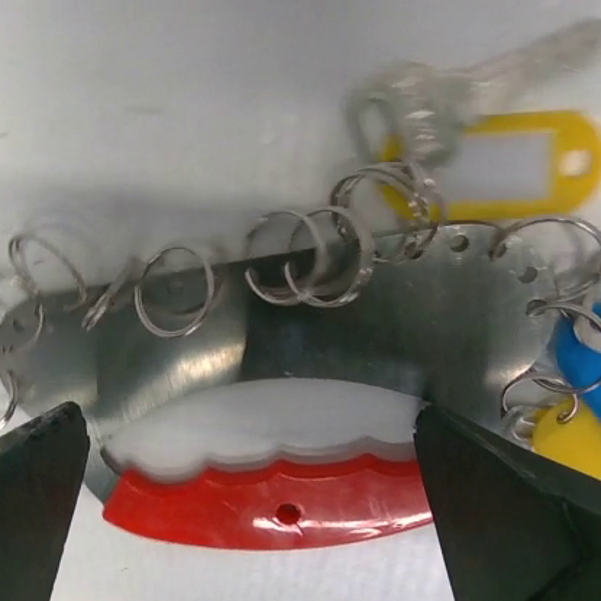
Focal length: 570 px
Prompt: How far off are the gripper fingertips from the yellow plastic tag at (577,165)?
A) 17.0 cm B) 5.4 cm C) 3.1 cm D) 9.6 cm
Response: D

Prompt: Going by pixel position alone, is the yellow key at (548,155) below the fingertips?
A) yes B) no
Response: B

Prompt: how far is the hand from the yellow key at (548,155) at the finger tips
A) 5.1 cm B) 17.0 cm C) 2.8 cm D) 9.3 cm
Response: D

